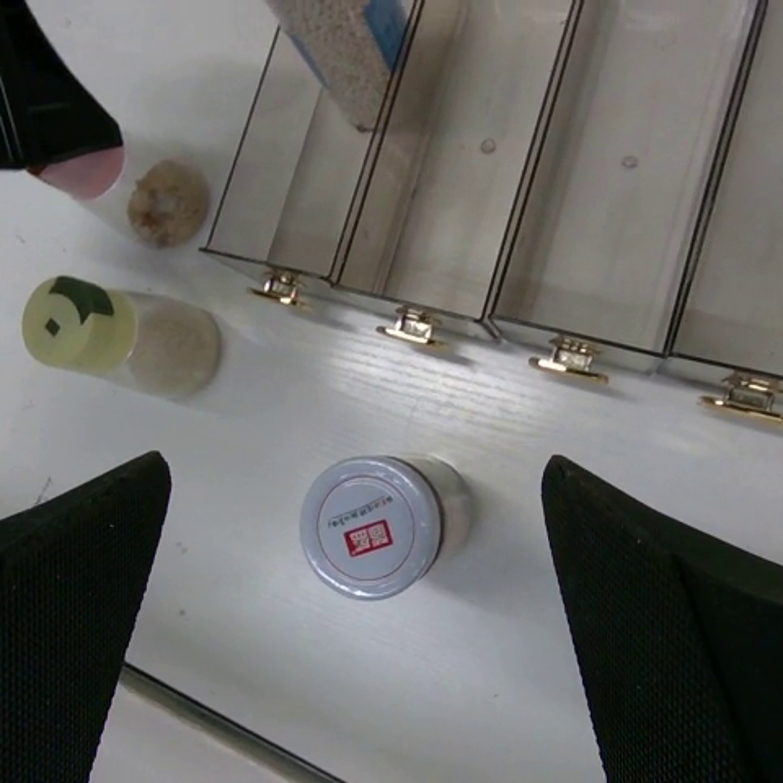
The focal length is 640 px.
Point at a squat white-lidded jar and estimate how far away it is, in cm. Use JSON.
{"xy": [371, 526], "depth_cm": 27.3}
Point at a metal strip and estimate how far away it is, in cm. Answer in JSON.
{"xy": [201, 718], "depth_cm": 39.3}
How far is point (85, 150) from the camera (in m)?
0.33
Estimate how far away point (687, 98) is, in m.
0.34
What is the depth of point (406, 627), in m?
0.36
